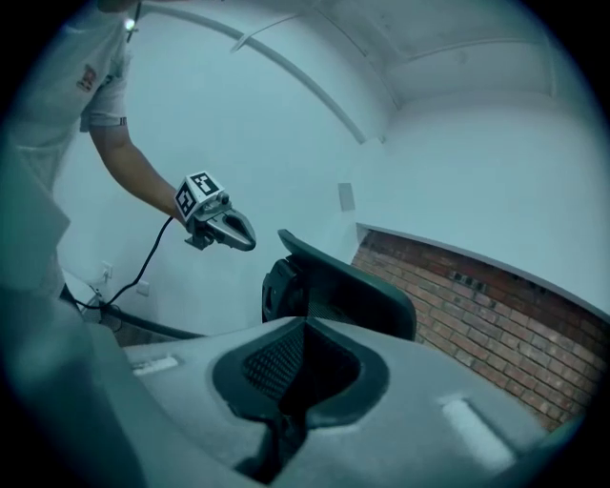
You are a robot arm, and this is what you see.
At what distance from the camera does the spot at pixel column 332, row 252 appear? No need to be exact. Answer: 1151 mm.
Estimate the distance between the camera and the spot at pixel column 364, row 220. No need to be exact. Answer: 1108 mm.
How far into the scene is the spot at pixel column 294, row 147, counting from the camera? No need to be exact. Answer: 922 mm.
